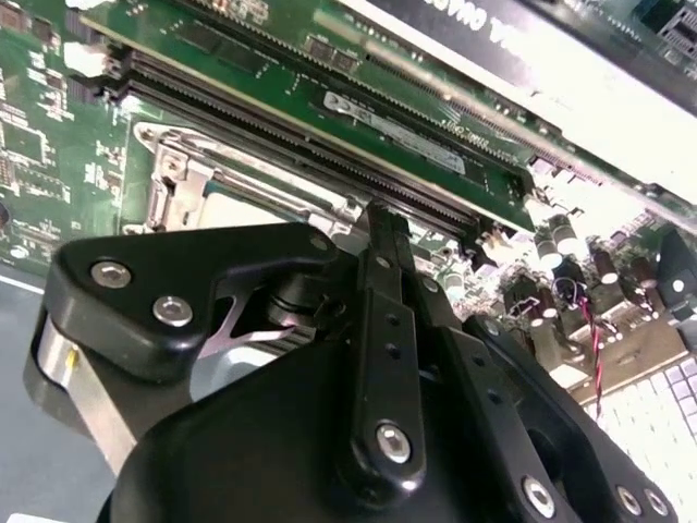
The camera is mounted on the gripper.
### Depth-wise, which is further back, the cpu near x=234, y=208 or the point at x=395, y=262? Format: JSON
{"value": "cpu near x=234, y=208"}

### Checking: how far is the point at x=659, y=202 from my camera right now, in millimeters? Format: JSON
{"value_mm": 74}

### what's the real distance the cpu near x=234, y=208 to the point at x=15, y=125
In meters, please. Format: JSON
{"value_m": 0.087}

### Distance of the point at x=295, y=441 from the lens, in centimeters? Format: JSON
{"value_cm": 6.4}

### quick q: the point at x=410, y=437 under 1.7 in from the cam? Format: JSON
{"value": false}

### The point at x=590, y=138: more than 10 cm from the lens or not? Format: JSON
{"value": false}

